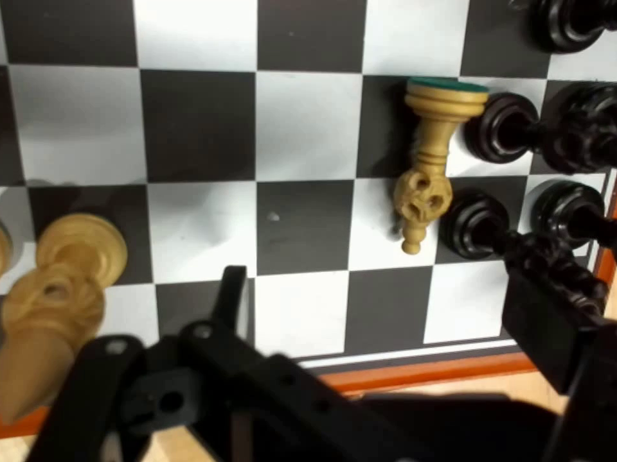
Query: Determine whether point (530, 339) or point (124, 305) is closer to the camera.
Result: Point (530, 339)
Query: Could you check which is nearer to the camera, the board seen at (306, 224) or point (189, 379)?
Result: Point (189, 379)
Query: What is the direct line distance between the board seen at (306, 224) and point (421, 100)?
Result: 0.063 m
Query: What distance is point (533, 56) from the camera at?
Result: 0.191 m
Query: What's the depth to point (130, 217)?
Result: 0.170 m
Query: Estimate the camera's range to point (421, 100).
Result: 0.167 m
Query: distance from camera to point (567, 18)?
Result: 0.176 m
